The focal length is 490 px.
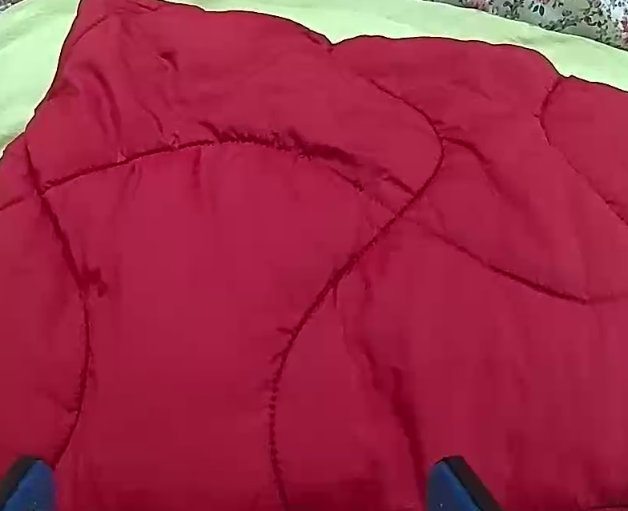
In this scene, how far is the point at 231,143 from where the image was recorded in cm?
19.5

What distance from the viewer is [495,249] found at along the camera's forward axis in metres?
0.171

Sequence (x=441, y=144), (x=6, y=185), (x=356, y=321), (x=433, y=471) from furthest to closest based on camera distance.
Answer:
(x=441, y=144) → (x=6, y=185) → (x=356, y=321) → (x=433, y=471)

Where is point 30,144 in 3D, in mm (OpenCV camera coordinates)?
(-118, -51, 183)

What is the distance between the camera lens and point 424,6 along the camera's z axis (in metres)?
0.491

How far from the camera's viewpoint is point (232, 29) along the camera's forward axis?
24.0 cm

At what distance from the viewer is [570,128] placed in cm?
23.8

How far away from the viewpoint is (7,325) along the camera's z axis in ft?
0.461

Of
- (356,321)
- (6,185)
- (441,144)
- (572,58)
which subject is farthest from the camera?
(572,58)

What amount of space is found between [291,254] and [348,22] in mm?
369

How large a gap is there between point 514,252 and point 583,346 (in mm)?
42

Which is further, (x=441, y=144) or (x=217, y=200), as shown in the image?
(x=441, y=144)

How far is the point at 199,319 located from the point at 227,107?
10.3 centimetres

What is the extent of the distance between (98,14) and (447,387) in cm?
24.6

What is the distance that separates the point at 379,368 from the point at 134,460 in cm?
7.5

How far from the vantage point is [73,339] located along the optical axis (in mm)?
140

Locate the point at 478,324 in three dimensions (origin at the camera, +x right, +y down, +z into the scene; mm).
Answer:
(53, 20, 151)

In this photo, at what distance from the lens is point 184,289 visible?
15.1 centimetres

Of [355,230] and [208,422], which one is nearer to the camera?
[208,422]

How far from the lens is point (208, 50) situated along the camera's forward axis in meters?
0.226

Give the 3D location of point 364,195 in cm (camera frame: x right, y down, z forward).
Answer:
(1.9, -2.2, 18.2)

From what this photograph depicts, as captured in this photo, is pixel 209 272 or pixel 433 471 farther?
pixel 209 272

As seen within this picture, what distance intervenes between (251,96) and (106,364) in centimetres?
13.0
